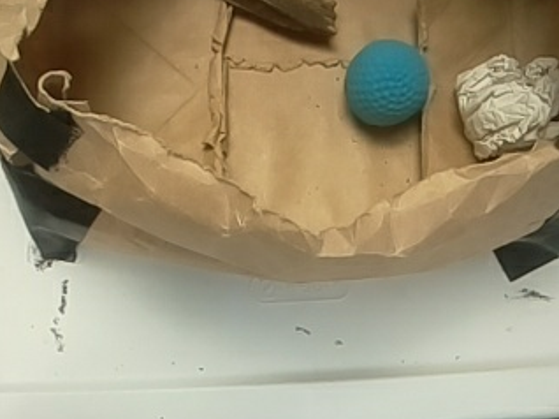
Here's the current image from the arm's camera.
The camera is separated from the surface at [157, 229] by 0.18 meters.
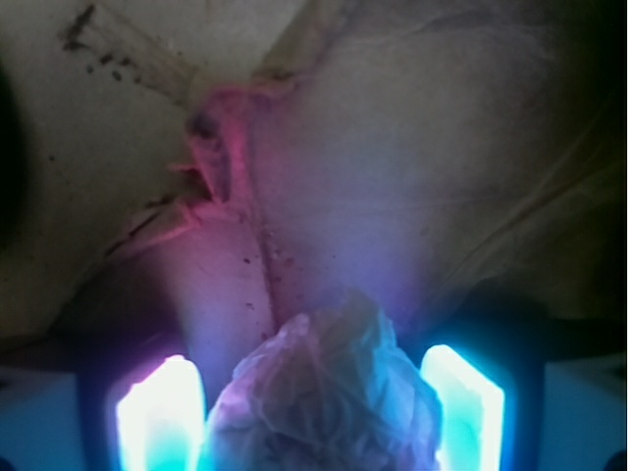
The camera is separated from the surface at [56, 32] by 0.04 meters.
